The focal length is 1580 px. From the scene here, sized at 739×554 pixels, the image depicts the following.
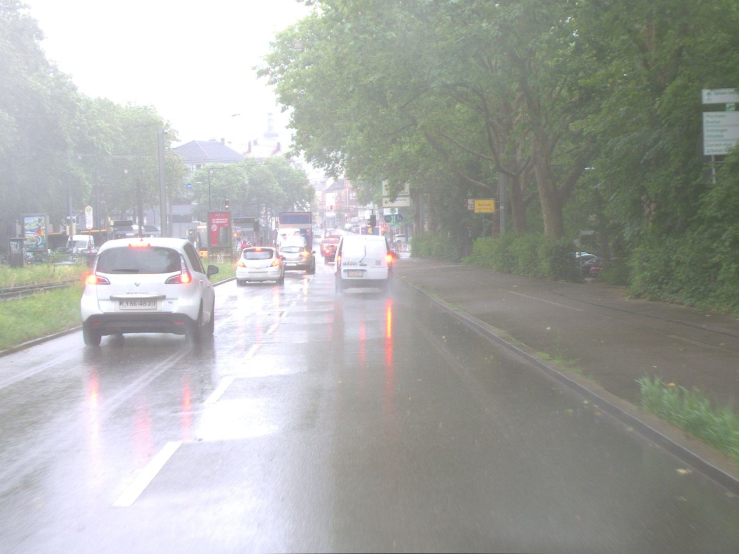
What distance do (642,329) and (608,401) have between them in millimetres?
9445

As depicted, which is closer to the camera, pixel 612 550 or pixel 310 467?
pixel 612 550

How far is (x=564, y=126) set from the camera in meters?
54.3

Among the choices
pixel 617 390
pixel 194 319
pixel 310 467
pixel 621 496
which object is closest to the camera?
pixel 621 496

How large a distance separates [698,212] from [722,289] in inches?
126

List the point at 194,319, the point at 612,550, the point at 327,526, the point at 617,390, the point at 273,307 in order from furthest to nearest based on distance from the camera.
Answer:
1. the point at 273,307
2. the point at 194,319
3. the point at 617,390
4. the point at 327,526
5. the point at 612,550

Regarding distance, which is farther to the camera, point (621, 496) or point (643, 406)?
point (643, 406)

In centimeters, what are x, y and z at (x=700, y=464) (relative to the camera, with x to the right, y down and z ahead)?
(224, 126, 1067)

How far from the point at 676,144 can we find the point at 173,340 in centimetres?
1297

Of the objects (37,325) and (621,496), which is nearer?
(621,496)

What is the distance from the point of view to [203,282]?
2354cm

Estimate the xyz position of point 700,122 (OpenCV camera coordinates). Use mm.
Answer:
(6076, -2820, 28955)

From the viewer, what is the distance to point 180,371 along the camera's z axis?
918 inches

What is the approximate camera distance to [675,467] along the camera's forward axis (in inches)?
464

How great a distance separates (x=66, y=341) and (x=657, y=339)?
367 inches

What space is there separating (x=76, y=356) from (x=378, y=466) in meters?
11.6

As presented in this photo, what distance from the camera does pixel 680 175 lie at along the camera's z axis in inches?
1185

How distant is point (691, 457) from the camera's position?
1093 cm

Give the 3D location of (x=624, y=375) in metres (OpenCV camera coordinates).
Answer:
(2.71, 1.04, 16.76)

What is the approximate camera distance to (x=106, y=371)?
2330 cm

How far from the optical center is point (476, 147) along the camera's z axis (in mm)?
77876

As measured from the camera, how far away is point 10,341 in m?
22.4

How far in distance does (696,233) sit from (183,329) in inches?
547
